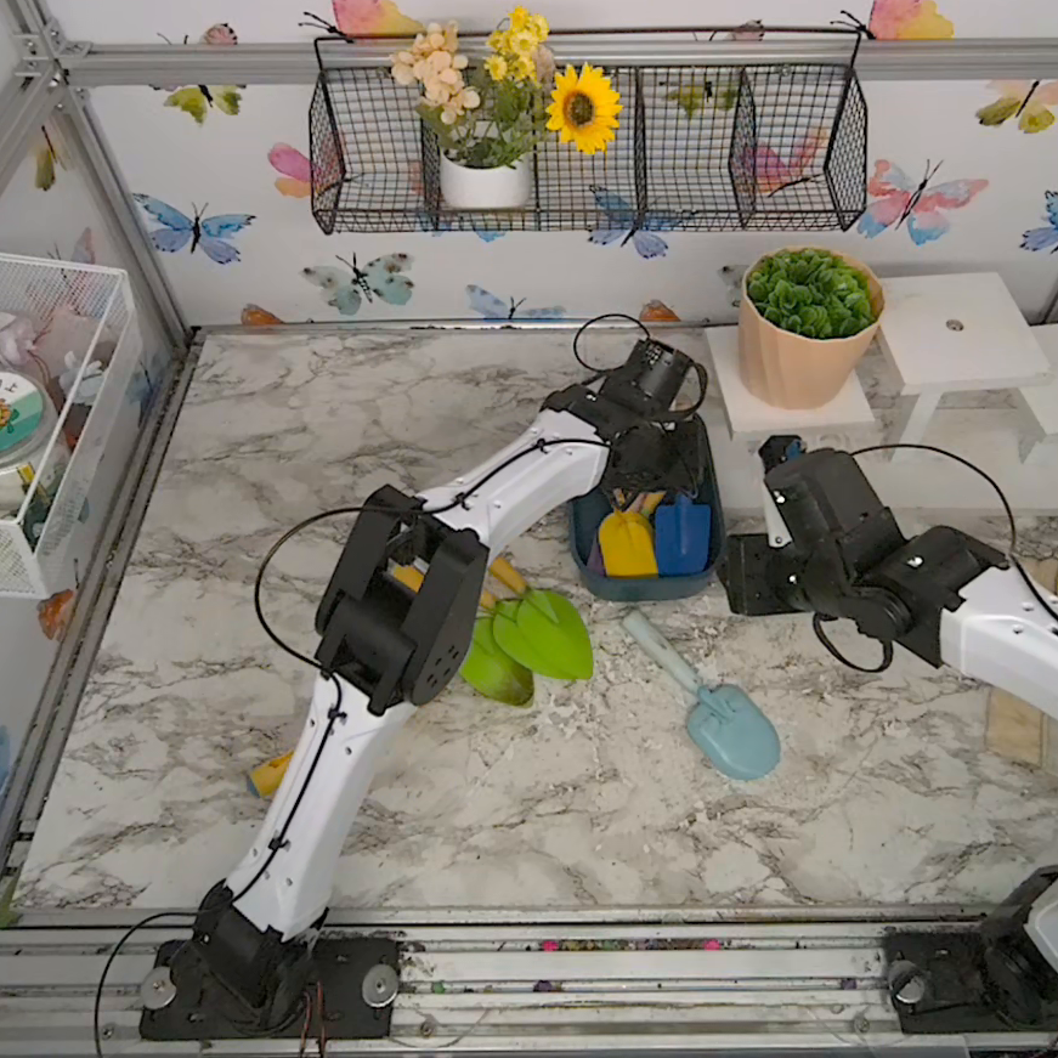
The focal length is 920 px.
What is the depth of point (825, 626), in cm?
96.8
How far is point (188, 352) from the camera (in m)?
1.241
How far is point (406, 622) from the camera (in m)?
0.600
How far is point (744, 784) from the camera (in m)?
0.862
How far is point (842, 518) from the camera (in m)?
0.637
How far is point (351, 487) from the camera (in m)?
1.077
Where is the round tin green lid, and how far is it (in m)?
(4, 423), 0.665 m
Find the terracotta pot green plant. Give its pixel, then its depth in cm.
(810, 315), 85.2 cm
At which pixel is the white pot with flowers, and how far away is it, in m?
(502, 95), 0.883 m
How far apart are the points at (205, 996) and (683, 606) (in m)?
0.550
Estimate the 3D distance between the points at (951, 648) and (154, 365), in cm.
105.3
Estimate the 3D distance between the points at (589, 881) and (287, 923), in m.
0.283
